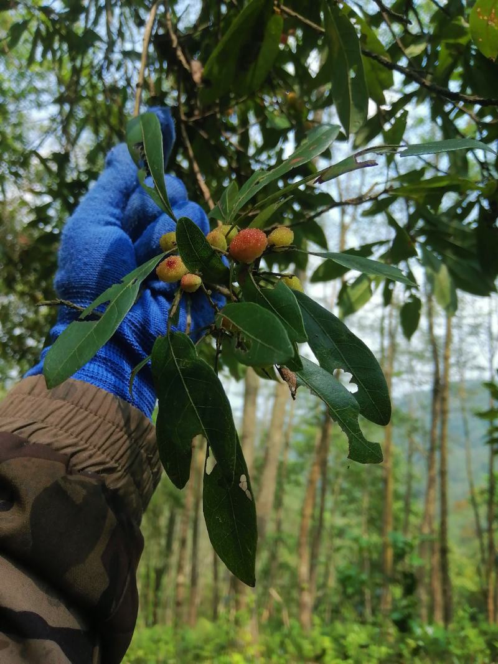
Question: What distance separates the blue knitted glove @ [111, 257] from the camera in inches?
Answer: 19.6 inches.

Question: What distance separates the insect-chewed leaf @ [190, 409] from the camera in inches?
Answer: 14.9 inches.

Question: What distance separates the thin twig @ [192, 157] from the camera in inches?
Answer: 24.7 inches.

